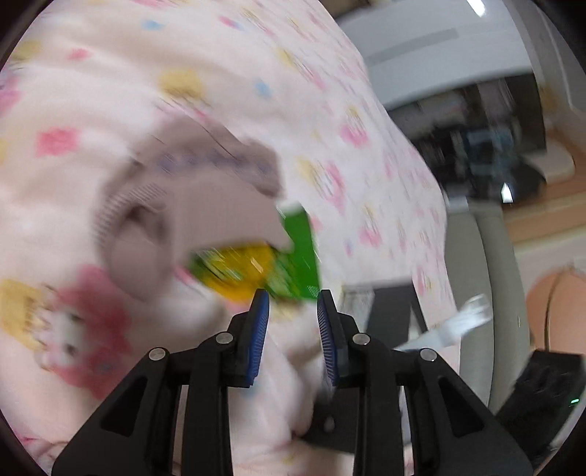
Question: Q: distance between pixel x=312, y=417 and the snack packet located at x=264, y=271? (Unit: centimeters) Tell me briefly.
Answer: Estimated: 18.3 centimetres.

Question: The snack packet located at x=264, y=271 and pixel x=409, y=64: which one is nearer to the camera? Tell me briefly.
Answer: The snack packet located at x=264, y=271 is in front.

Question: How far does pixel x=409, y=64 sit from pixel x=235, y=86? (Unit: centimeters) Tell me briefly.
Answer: The distance is about 166.9 centimetres.

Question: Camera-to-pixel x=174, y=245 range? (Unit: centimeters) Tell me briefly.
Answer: I'd estimate 11.4 centimetres.

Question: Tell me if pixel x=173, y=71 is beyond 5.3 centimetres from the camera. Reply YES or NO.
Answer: YES

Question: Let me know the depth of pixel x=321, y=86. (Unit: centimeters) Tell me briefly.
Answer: Its depth is about 27.2 centimetres.

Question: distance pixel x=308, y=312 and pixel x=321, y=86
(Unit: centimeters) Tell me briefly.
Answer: Estimated: 30.6 centimetres.

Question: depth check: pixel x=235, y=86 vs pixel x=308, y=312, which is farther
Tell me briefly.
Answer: Pixel x=308, y=312 is more distant.

